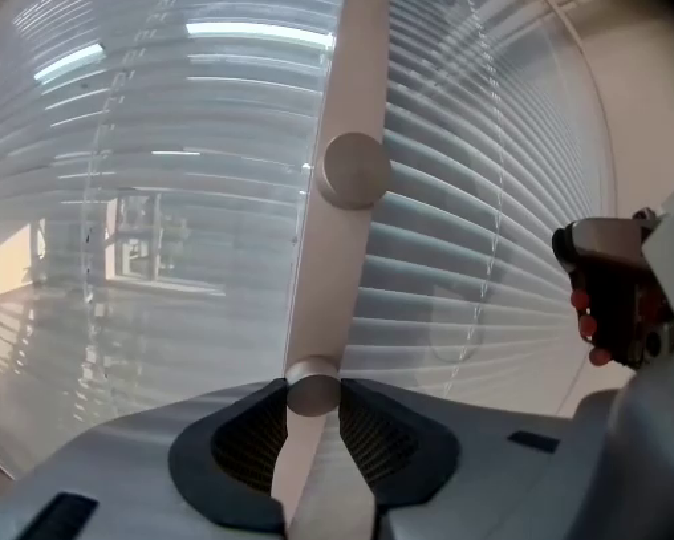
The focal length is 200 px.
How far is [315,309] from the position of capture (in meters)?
0.099

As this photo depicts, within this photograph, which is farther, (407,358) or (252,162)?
(407,358)

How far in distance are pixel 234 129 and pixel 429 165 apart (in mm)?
138

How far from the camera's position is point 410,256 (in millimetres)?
139

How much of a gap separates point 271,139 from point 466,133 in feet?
0.545

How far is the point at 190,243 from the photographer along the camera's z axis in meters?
0.101

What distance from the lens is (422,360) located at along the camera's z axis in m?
0.173

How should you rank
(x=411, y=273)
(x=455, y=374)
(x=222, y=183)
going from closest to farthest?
(x=222, y=183) → (x=411, y=273) → (x=455, y=374)

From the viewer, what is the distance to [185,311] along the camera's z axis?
10.3 centimetres

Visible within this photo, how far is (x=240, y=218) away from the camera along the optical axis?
10.7 centimetres

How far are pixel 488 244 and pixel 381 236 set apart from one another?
127 mm

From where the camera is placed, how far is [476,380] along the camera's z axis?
20.7 cm

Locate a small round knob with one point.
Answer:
(315, 390)

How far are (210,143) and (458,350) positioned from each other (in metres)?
0.271

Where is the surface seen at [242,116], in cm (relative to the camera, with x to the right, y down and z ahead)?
(-5.4, -9.5, 9.8)

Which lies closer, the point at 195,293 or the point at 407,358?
the point at 195,293

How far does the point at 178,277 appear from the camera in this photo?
9.9cm

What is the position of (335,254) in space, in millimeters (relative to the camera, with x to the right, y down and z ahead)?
(-1, -8, 99)
